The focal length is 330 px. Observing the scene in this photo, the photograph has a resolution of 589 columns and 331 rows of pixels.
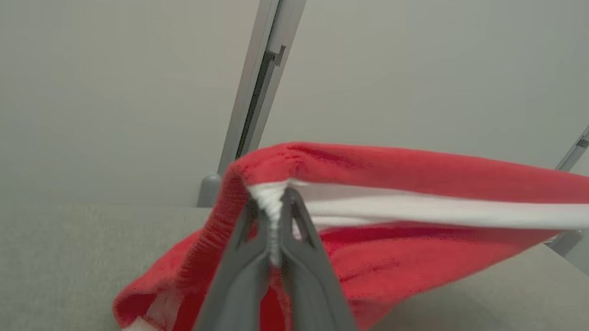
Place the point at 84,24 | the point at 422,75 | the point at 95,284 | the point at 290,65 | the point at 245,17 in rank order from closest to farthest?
the point at 95,284 → the point at 84,24 → the point at 245,17 → the point at 290,65 → the point at 422,75

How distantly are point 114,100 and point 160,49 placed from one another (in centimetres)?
10.2

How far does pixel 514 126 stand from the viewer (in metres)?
0.806

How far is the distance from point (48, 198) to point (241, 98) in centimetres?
35.1

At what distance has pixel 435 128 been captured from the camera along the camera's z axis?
28.77 inches

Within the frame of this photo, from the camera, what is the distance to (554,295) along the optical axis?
459 mm

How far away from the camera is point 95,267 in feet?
0.893

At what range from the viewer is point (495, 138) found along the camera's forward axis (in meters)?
0.805

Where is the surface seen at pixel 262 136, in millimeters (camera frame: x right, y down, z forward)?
(-60, -53, 613)

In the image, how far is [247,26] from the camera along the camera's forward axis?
50.0 cm

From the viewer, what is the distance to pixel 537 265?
0.527m

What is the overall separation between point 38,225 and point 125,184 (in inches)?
10.20

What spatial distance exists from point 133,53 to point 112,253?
29.9 centimetres

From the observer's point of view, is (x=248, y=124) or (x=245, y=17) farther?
(x=248, y=124)

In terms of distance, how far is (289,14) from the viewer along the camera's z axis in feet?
1.713

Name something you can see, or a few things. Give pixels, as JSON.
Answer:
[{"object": "red cloth", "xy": [390, 239]}]

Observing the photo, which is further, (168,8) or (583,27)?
(583,27)

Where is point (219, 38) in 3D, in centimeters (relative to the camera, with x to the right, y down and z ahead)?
(-11.3, -18.8, 49.3)
